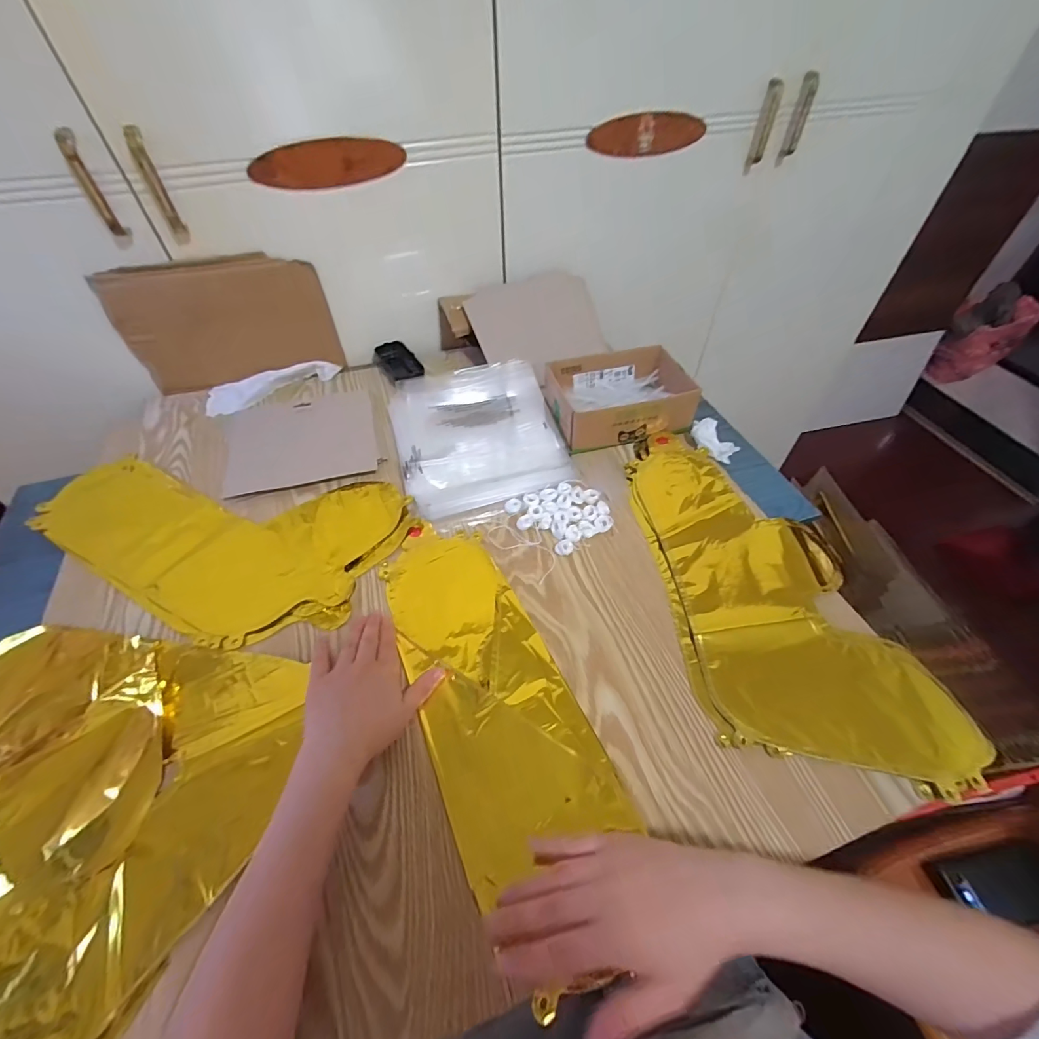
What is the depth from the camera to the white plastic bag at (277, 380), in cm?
70.3
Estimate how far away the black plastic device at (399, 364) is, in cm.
74.2
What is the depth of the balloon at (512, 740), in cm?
42.0
